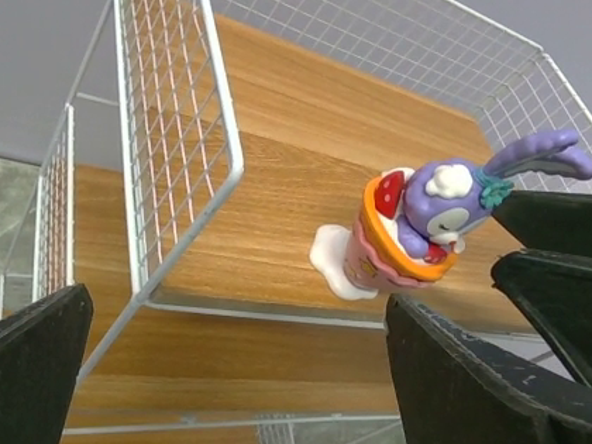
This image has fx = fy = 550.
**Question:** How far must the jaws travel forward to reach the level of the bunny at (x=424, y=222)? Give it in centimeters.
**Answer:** Still 5.2 centimeters.

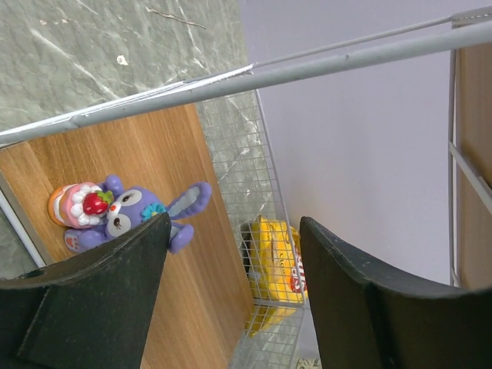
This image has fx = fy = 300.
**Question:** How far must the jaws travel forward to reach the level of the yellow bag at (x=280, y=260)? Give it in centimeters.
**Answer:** Still 11.6 centimeters.

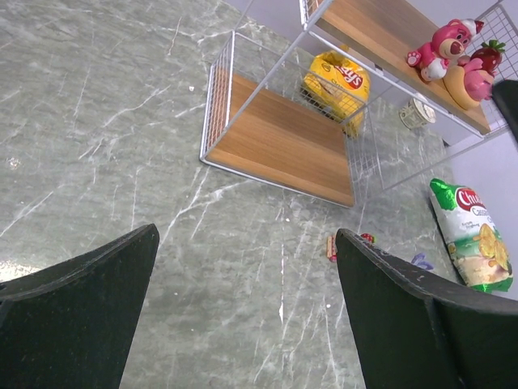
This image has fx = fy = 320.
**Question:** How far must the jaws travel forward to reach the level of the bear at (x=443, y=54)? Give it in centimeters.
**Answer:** Still 24.0 centimeters.

